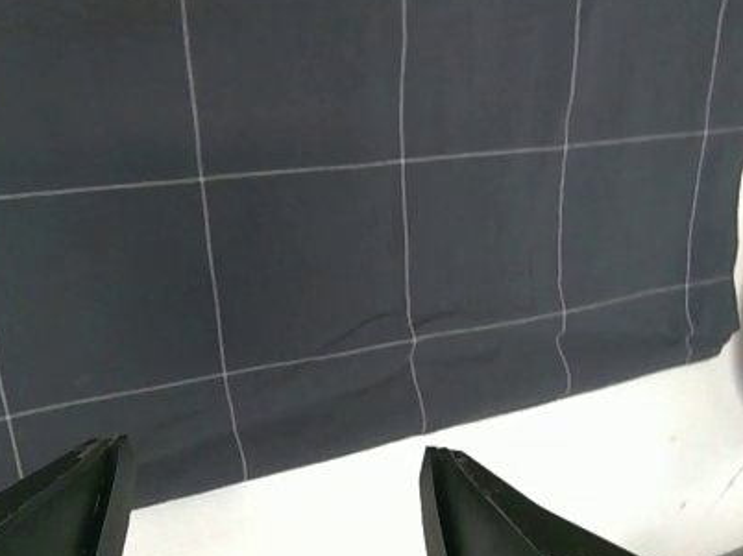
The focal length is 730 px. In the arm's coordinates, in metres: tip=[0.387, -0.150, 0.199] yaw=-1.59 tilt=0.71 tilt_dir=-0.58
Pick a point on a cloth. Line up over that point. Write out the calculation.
Cloth: at (270, 202)
Going straight down, the gripper lands at: (114, 303)
Error right in the image ≈ 0.071 m
Error up in the image ≈ 0.040 m
Image right, in the arm's axes = (cos(yaw), sin(yaw)) = (cos(-1.59), sin(-1.59)) = (-0.019, -1.000)
Image up, in the arm's axes = (-sin(yaw), cos(yaw)) = (1.000, -0.019)
Move = error right × image right + error up × image up = 0.071 × (-0.019, -1.000) + 0.040 × (1.000, -0.019) = (0.039, -0.072) m
New position = tip + move = (0.387, -0.150) + (0.039, -0.072) = (0.426, -0.222) m
Length of the move = √(0.039² + (-0.072)²) = 0.082 m
Lined up to begin with (within 0.02 m)? 0.082 ≥ 0.02, so no
